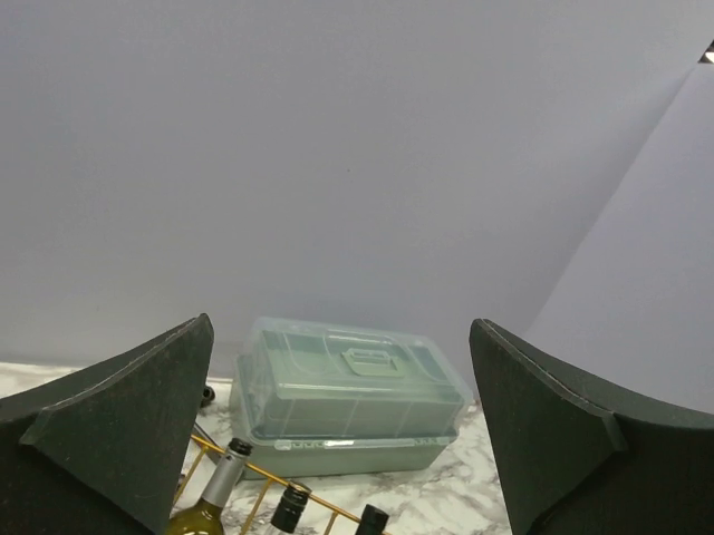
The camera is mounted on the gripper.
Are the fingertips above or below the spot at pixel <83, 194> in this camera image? below
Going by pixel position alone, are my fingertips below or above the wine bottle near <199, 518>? above
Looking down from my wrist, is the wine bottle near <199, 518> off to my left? yes
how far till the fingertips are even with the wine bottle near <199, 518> approximately 0.013 m
